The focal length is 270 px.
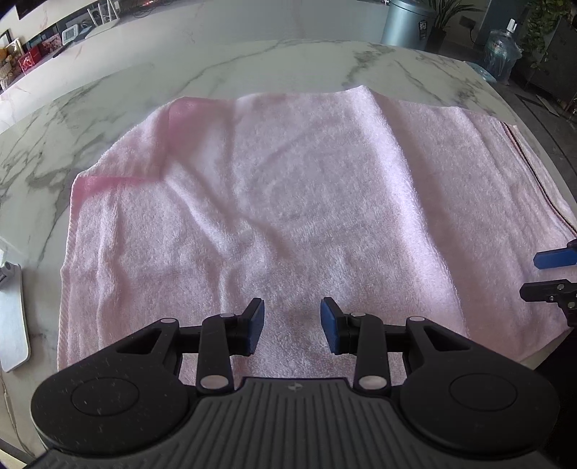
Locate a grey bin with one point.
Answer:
(411, 21)

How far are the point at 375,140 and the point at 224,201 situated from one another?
0.163 metres

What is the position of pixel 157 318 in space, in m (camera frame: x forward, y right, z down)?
(0.172, -0.098, 0.057)

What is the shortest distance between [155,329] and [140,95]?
347mm

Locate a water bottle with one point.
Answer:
[501,50]

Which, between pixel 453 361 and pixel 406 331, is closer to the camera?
pixel 453 361

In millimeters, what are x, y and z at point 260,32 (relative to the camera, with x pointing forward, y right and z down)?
(1029, -156, -1018)

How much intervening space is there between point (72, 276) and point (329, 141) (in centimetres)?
27.7

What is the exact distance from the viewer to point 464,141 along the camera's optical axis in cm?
28.0

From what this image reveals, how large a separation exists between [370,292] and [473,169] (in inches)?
8.22

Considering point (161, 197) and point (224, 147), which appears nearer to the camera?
point (161, 197)

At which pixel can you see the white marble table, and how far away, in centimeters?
(216, 68), 31.8 centimeters

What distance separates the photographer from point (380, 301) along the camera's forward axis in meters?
0.186

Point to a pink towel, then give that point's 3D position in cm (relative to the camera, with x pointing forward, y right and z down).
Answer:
(288,201), at (21.9, -0.3, -3.1)

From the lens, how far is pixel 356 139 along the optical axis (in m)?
0.259

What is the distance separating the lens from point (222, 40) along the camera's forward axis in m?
1.023

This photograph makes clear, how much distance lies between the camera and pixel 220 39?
1.009m

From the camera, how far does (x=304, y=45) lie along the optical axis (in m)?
0.364

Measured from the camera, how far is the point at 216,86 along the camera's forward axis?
0.295 metres

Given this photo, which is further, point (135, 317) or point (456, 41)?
point (456, 41)

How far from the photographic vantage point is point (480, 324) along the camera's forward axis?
7.07 inches
